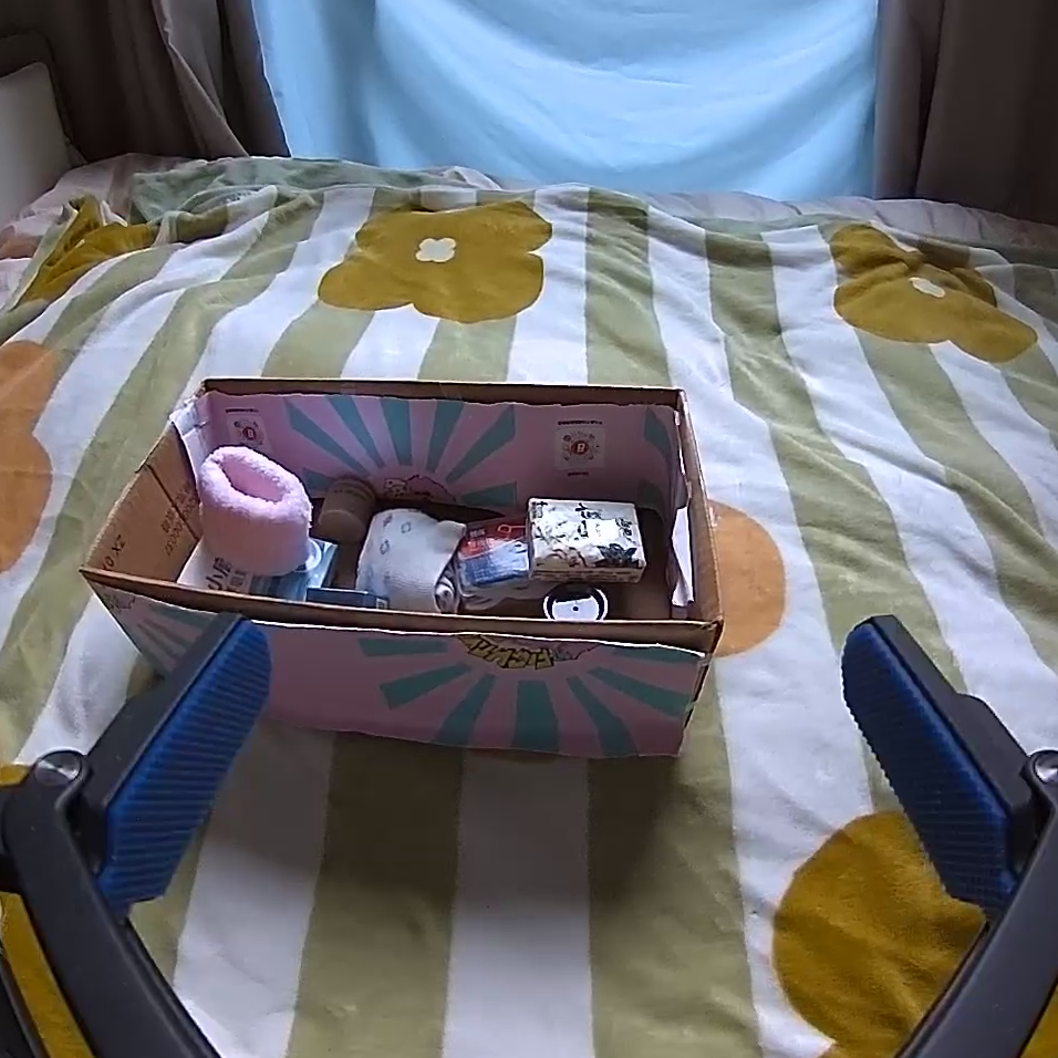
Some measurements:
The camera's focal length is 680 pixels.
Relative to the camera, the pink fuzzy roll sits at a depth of 345 mm.
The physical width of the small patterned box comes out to 64 mm.
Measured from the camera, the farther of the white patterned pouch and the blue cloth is the blue cloth.
